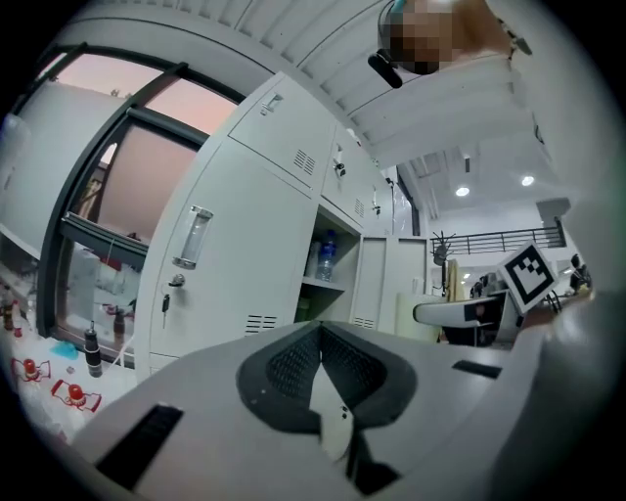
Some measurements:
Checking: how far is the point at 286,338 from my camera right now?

0.077 m.

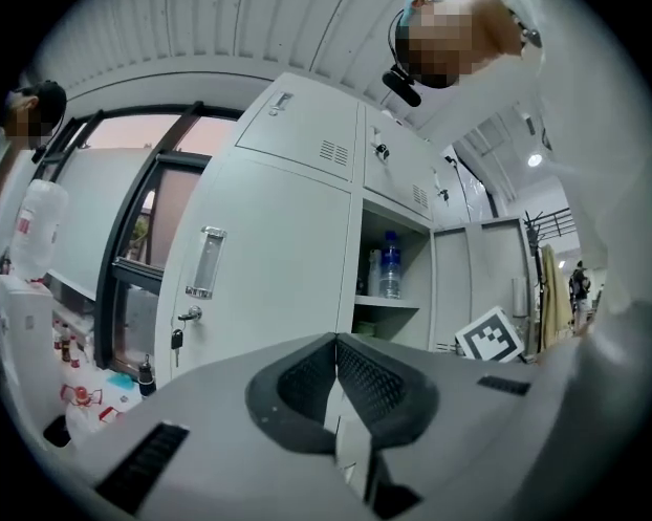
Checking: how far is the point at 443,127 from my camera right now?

0.973 m.

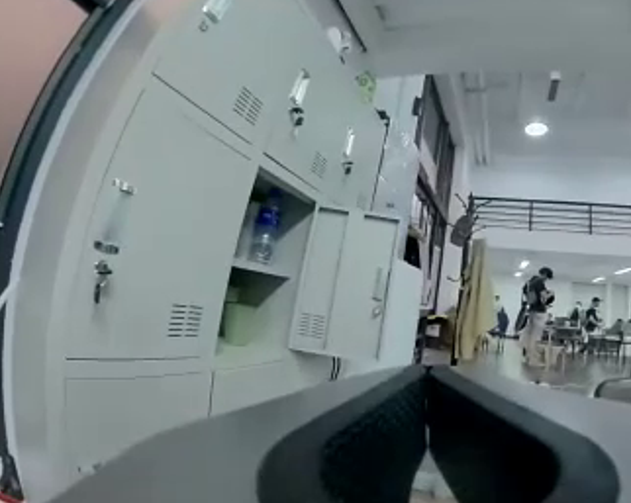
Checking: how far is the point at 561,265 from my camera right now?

4.321 m.

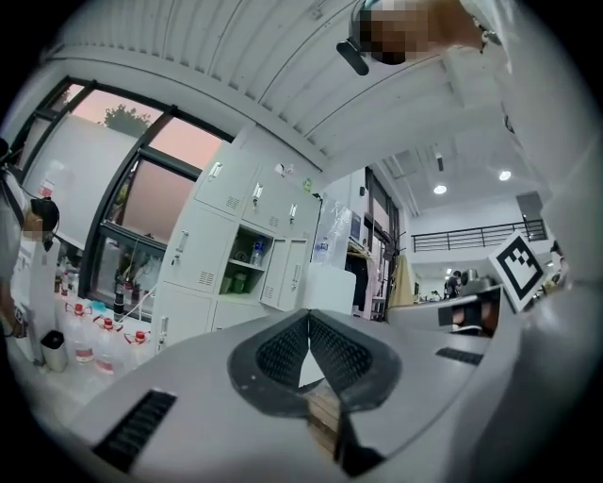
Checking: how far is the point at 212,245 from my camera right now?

0.684 m.

